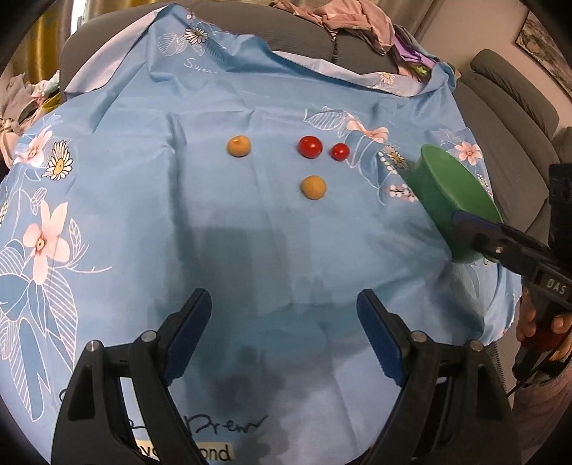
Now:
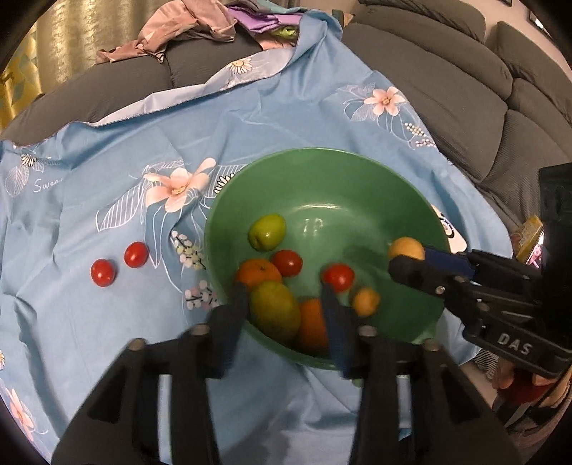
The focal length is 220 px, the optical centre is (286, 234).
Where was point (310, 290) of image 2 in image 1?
hidden
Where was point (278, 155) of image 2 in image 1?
[438, 148]
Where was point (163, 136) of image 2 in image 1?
[329, 94]
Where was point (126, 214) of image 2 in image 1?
[327, 125]
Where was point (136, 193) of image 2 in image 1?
[339, 117]
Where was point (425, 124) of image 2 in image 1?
[490, 179]
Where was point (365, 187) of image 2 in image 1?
[466, 189]
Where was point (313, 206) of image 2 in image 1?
hidden
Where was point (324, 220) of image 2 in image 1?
hidden
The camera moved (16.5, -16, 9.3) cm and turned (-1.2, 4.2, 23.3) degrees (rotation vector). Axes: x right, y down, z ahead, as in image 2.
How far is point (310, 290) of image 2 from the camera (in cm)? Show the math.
Match in image 1: hidden, so can't triangulate
Estimated depth ≈ 20.2 cm
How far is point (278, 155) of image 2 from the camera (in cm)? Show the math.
Match in image 1: (438, 148)
Lens distortion: too large to triangulate
Estimated depth ≈ 20.6 cm
